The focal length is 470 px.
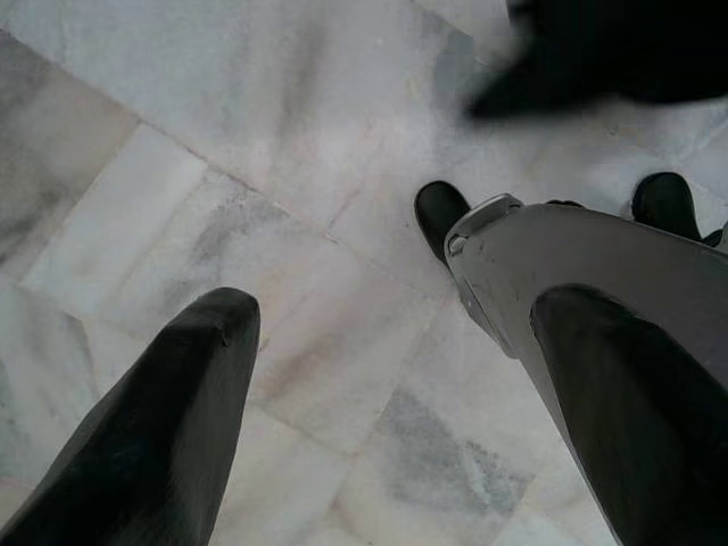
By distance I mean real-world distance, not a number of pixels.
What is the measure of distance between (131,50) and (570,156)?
23.73 inches

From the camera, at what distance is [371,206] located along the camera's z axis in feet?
2.043

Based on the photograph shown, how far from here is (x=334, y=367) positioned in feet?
2.159

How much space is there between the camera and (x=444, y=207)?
23.43 inches

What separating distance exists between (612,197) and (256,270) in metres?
0.492

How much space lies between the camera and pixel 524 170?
0.603 metres

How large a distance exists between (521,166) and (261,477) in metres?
0.583

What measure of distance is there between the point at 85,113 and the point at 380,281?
47.1cm

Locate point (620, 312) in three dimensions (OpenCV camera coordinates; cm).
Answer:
(4.5, 0.6, 8.2)

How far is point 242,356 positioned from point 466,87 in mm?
588

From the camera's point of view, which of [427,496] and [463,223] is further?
[427,496]

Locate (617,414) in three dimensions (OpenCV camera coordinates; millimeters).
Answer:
(39, 22, 72)

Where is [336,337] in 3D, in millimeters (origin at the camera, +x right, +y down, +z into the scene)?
(-47, 85, 652)

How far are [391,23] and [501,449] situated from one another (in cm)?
60.3

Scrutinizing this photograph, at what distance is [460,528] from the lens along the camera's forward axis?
684 millimetres

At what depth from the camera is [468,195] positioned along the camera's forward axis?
2.008 feet

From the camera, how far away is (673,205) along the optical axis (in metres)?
0.581

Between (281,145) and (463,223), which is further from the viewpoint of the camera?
(281,145)

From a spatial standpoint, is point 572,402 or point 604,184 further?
point 604,184

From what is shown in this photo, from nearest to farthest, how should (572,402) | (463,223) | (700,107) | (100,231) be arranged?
1. (572,402)
2. (463,223)
3. (700,107)
4. (100,231)

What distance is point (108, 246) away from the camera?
0.655 meters

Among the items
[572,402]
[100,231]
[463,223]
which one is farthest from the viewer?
[100,231]

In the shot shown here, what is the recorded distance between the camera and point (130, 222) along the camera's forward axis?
2.125 ft
